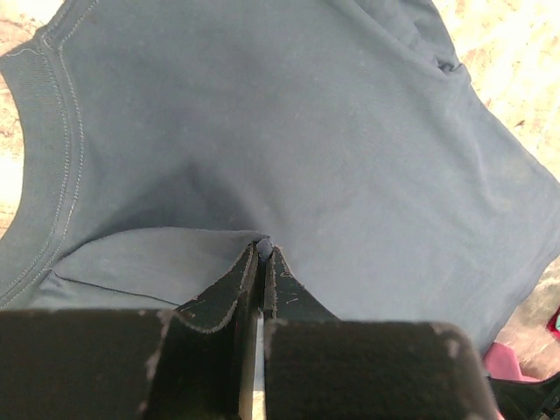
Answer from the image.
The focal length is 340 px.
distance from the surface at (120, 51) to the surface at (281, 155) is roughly 12.5cm
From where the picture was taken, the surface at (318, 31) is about 23.6cm away.
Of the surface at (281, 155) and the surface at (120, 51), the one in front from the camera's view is the surface at (120, 51).
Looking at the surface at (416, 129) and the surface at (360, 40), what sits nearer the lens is the surface at (360, 40).
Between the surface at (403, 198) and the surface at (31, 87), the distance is 30.2cm.
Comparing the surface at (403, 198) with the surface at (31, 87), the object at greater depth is the surface at (403, 198).
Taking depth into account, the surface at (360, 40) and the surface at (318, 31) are 3.7cm apart.
